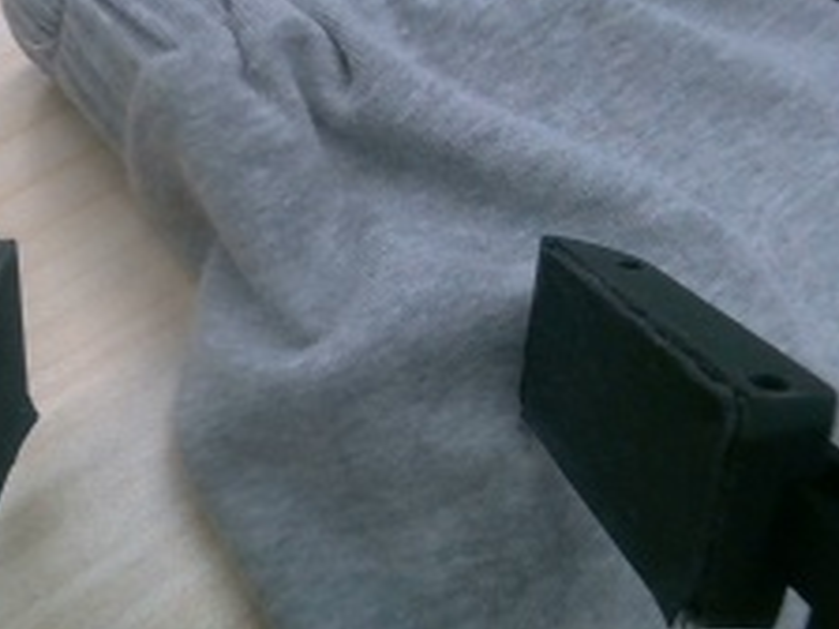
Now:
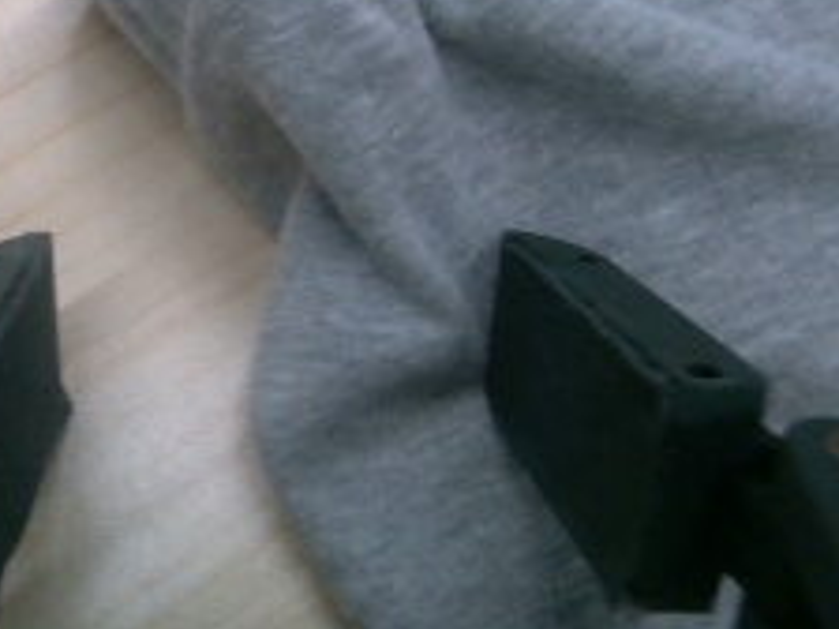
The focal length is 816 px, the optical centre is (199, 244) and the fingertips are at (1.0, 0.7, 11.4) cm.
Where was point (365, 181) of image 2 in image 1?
[254, 237]
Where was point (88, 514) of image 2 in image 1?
[41, 509]
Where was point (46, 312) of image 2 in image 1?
[8, 318]
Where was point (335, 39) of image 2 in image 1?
[237, 125]
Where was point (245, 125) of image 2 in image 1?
[174, 190]
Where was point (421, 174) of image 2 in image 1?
[306, 235]
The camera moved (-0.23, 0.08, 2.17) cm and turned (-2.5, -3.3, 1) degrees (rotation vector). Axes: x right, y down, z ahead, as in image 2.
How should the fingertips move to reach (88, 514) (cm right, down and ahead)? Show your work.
In image 1: (41, 509)
Lens distortion: small
Without the rotation = (41, 509) rotated by (2.5, 3.3, -1) degrees = (95, 470)
Parallax in y = 470 - 514 = -44 px
Pixels from centre = 470 - 244 = 226 px
Depth = (focal length * move down - pixels from centre * move ahead) / parallax = (816 * 0.08 - 226 * 2.17) / (-44) = (65.28 - 490.42) / (-44) = -425.14 / (-44) = 9.7 cm
Right of the camera = (x - centre x) * depth / focal length = (88 - 199) * 9.7 / 816 = -1.3 cm
Down from the camera = (y - centre y) * depth / focal length = (514 - 244) * 9.7 / 816 = 3.2 cm
Offset = (right, down, depth) - fingertips = (-1.3, 3.2, 9.7) - (1.0, 0.7, 11.4) = (-2.3, 2.5, -1.7) cm
Between the fingers? no
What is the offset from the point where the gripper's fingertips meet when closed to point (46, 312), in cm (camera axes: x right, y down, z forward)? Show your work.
In image 1: (8, 318)
Lens distortion: too large to triangulate
Depth by eye: about 9.1 cm
Right of the camera = (x - centre x) * depth / focal length = (46 - 199) * 9.1 / 816 = -1.7 cm
Down from the camera = (y - centre y) * depth / focal length = (312 - 244) * 9.1 / 816 = 0.8 cm
Offset = (right, down, depth) - fingertips = (-1.7, 0.8, 9.1) - (1.0, 0.7, 11.4) = (-2.7, 0.1, -2.3) cm
Between the fingers? maybe
